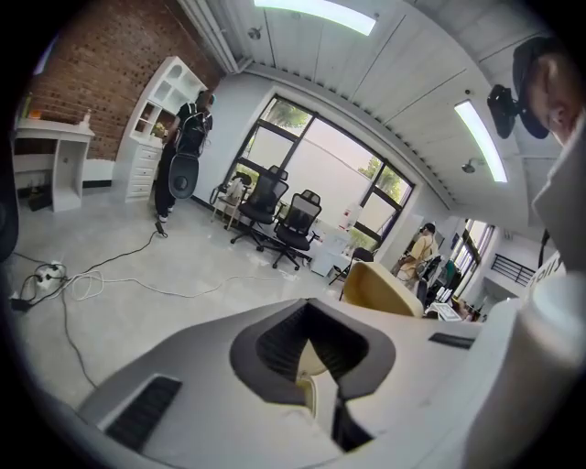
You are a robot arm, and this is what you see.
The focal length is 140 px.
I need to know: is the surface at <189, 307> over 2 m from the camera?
no
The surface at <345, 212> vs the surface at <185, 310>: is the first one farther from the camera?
yes
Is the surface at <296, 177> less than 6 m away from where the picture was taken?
yes
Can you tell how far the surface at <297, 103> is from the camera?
1.89 m
